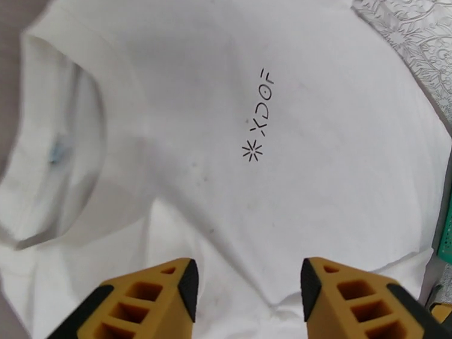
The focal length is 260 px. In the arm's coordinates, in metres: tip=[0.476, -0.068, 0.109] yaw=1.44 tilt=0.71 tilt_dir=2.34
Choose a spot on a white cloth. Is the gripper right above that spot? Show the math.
White cloth: pixel (212, 68)
Where the gripper would land: (180, 226)
Offset right in the picture: about 0.022 m
Offset up in the picture: about 0.118 m
Picture right, in the arm's axes = (cos(yaw), sin(yaw)) = (cos(1.44), sin(1.44)) = (0.130, 0.991)
Picture up, in the arm's axes = (-sin(yaw), cos(yaw)) = (-0.991, 0.130)
Move = offset right * picture right + offset up * picture up = 0.022 * (0.130, 0.991) + 0.118 * (-0.991, 0.130) = (-0.114, 0.037) m
Target = tip + move = (0.476, -0.068) + (-0.114, 0.037) = (0.362, -0.031) m
Distance to move = sqrt((-0.114)^2 + 0.037^2) = 0.120 m
Lined up (within 0.02 m)? 0.120 >= 0.02, so no
